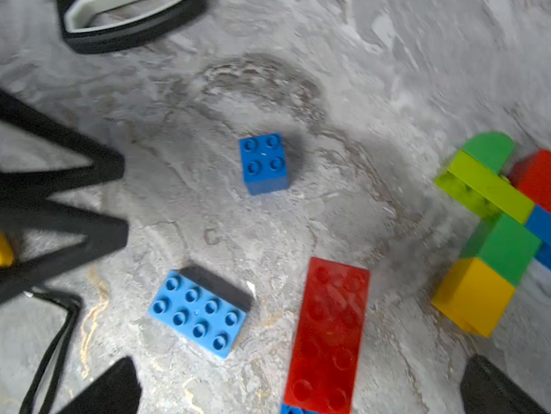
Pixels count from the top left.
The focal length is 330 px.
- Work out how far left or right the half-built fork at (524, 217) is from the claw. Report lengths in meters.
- right: 0.158 meters
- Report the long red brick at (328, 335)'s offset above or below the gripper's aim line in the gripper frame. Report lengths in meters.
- down: 0.040 meters
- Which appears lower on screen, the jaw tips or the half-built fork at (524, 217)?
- the jaw tips
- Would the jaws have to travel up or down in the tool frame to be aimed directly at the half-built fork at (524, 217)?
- down
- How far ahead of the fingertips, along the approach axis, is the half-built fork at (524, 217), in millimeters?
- 144 millimeters
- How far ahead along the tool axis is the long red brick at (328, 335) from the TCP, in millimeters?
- 50 millimeters
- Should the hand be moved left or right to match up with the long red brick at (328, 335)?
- right
